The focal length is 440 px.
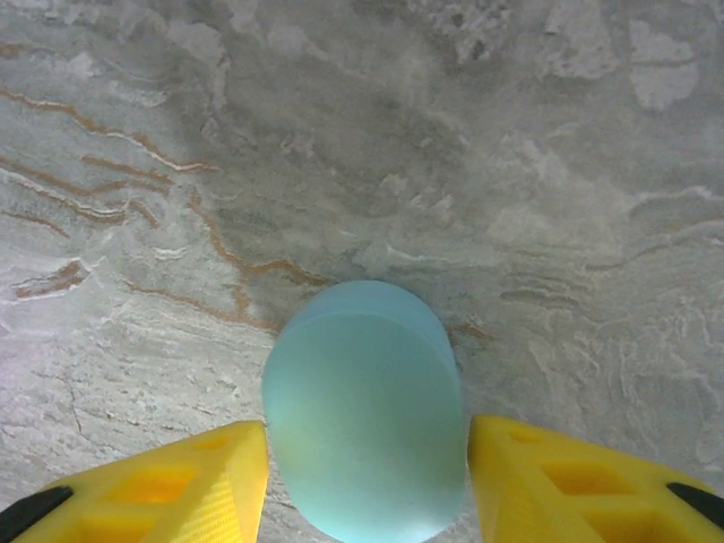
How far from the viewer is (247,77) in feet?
0.31

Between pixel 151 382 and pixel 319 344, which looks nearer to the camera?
pixel 319 344

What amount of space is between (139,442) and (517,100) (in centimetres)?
13.6

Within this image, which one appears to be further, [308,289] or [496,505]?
[308,289]

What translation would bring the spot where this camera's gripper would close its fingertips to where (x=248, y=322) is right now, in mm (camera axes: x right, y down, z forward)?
(-30, -22, 19)

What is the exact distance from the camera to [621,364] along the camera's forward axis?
0.337 feet

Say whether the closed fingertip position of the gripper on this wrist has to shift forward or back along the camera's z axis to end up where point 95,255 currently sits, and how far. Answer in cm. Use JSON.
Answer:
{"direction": "forward", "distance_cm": 1.9}

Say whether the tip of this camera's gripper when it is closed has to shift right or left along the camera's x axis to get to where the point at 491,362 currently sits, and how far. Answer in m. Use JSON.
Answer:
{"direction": "right", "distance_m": 0.030}

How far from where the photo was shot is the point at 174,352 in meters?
0.12

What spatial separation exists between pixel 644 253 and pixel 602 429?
0.04m

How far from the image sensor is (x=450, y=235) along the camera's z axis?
0.10m

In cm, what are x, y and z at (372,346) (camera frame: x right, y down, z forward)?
(0.2, 1.3, 7.9)

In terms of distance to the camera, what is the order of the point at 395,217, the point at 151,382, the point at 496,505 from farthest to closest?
the point at 151,382 > the point at 395,217 > the point at 496,505

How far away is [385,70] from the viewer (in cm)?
8.9

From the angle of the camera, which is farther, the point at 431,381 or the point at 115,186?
the point at 115,186

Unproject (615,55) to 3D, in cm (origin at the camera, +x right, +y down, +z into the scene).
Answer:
(4.8, -4.1, 8.3)

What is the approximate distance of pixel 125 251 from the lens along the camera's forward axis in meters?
0.11

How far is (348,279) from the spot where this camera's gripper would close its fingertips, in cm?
3.6

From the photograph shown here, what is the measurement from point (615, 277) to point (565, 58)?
47mm

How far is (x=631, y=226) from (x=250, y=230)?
0.08m

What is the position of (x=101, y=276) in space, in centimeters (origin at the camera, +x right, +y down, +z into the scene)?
(-6.8, 0.1, 11.4)

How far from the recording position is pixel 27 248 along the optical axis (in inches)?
4.48

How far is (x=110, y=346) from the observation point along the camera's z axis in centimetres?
12.1

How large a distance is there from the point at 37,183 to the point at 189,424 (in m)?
0.07

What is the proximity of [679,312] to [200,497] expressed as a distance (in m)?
0.10

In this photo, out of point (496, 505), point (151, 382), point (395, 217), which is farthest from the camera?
point (151, 382)

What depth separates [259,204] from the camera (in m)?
0.10
